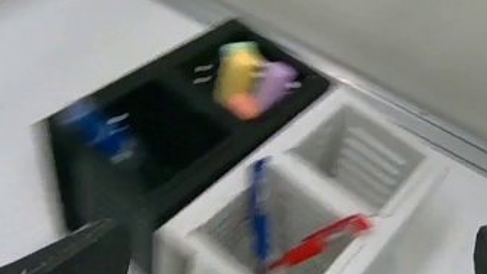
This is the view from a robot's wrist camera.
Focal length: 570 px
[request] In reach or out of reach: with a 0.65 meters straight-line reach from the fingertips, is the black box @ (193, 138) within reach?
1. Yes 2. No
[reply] 1. Yes
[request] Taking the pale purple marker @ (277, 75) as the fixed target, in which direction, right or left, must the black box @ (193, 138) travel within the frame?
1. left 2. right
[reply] 2. right
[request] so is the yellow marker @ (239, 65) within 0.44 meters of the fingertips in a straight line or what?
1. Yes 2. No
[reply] 1. Yes
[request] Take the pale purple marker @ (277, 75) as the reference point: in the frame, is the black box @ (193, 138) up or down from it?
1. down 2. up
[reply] 1. down
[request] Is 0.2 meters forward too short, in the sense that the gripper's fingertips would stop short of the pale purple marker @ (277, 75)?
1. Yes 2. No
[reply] 1. Yes
